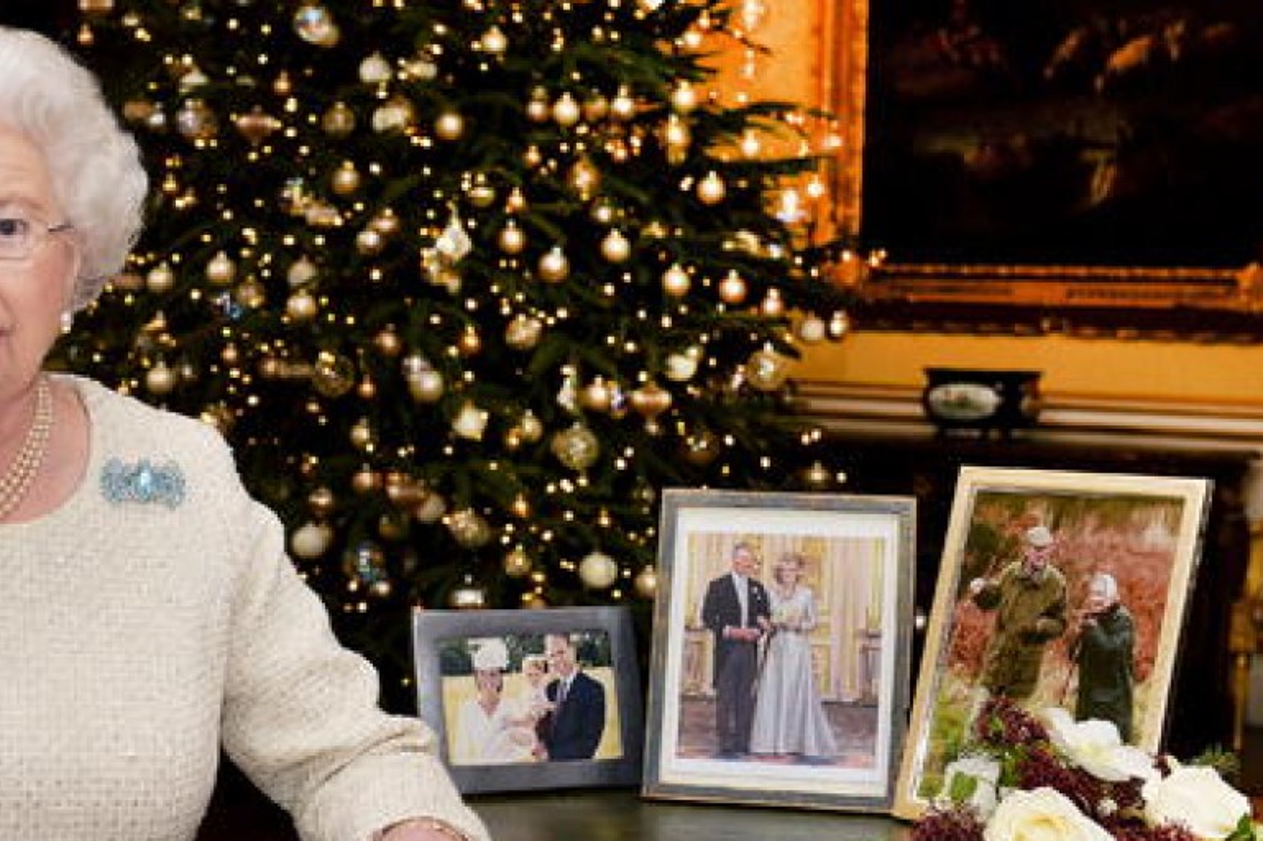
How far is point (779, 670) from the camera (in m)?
2.490
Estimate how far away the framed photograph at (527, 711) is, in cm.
257.6
